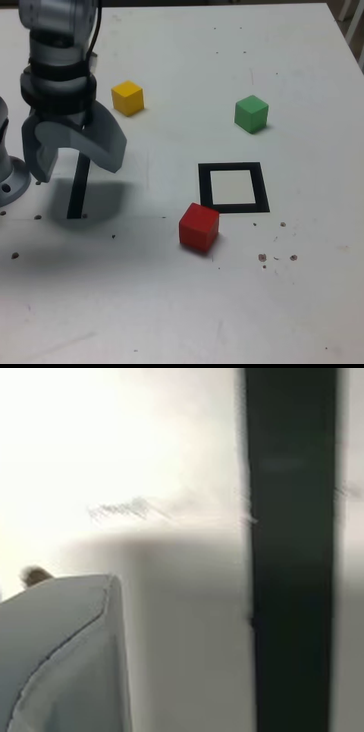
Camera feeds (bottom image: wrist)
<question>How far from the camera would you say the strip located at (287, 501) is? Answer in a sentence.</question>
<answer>From where the picture was taken, the strip located at (287, 501) is about 6.3 in away.</answer>
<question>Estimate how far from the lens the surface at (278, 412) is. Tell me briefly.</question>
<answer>The surface at (278, 412) sits 6.0 in from the camera.</answer>
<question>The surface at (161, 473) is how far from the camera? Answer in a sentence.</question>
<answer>Seen from the camera, the surface at (161, 473) lies at a depth of 6.3 in.</answer>
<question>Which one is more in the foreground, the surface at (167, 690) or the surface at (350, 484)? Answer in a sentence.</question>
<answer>When the surface at (167, 690) and the surface at (350, 484) are compared by distance to the camera, the closer is the surface at (350, 484).</answer>
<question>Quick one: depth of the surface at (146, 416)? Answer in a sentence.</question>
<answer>The camera is separated from the surface at (146, 416) by 6.1 in.</answer>
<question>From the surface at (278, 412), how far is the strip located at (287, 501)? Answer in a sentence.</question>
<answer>Going straight from the surface at (278, 412) to the strip located at (287, 501) covers 0.8 in.</answer>
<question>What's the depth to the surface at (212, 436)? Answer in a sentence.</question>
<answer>In camera coordinates, the surface at (212, 436) has a depth of 6.1 in.</answer>
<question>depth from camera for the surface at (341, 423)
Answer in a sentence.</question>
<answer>The surface at (341, 423) appears at a camera distance of 5.9 in.</answer>
